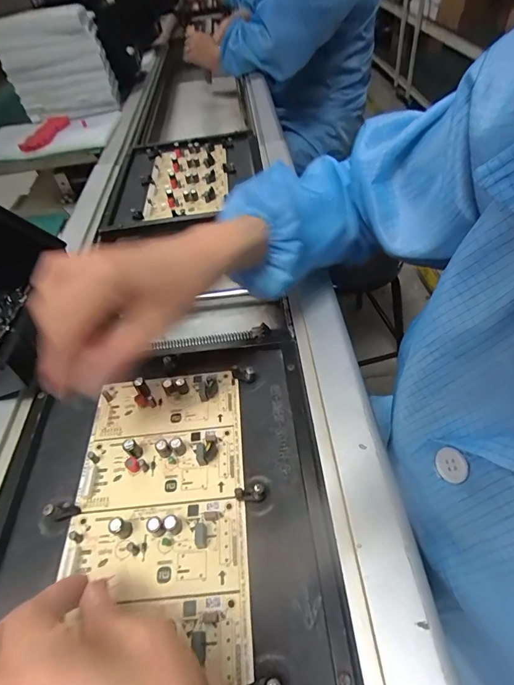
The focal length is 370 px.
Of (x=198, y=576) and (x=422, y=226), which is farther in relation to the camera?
(x=422, y=226)

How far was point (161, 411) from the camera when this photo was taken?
1.044ft

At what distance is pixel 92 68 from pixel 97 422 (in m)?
0.870

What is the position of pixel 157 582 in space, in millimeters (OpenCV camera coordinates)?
(-64, 154, 238)

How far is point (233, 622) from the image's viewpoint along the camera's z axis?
221 mm

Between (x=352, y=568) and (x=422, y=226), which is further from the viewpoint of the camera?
(x=422, y=226)

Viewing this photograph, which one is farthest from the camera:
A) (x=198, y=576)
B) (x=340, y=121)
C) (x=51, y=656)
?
(x=340, y=121)

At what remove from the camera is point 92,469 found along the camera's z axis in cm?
28.7

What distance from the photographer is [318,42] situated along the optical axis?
977 millimetres

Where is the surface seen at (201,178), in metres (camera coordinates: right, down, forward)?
(-0.088, -0.261, 0.584)

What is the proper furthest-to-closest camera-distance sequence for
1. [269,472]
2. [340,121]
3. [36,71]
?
[340,121] > [36,71] > [269,472]

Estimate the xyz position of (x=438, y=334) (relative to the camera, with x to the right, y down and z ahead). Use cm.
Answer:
(11.4, -0.5, 23.3)

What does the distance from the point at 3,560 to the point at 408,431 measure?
0.964 feet

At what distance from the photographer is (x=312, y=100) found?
112.9 centimetres

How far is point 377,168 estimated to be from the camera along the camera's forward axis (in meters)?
0.299

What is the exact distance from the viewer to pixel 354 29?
1033 millimetres

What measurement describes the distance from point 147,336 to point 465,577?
236 mm

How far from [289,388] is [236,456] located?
0.250ft

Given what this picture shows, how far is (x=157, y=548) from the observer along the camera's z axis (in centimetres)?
25.0

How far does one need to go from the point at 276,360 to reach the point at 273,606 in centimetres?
18.8

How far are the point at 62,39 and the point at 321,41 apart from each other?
641mm

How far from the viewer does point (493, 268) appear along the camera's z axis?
0.673ft

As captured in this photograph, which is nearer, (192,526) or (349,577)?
(349,577)
